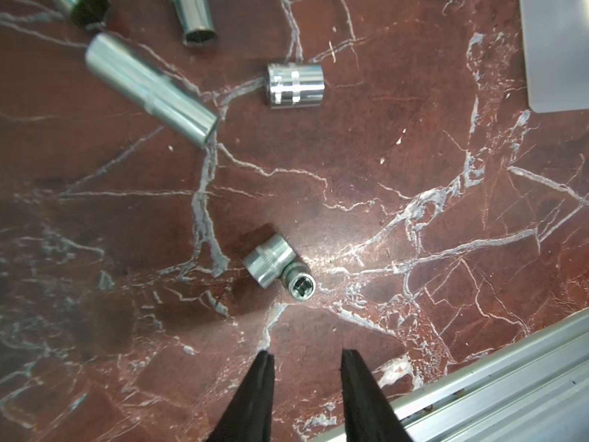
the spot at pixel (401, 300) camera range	16.5 cm
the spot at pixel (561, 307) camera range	20.9 cm
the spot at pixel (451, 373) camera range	18.8 cm
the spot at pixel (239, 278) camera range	13.6 cm
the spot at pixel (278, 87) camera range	10.9 cm
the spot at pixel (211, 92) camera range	11.9 cm
